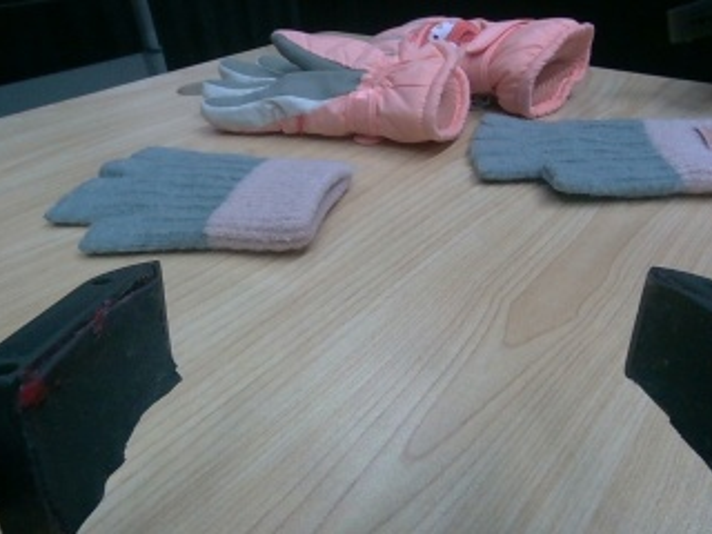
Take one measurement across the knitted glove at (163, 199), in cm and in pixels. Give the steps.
Actual size: about 15.9 cm
Endpoints: (58, 201), (339, 197)
Size in the image = sqrt((339 - 58)^2 + (201 - 197)^2) = 281 px
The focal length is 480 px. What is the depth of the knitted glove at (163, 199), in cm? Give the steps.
Distance from the camera = focal length * actual size / size in the image = 480 * 15.9 / 281 = 27.2 cm
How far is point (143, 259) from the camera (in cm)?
23.4
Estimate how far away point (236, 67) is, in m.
0.400
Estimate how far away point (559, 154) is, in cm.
27.6
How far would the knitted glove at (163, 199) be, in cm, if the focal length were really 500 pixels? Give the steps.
Distance from the camera = focal length * actual size / size in the image = 500 * 15.9 / 281 = 28.3 cm
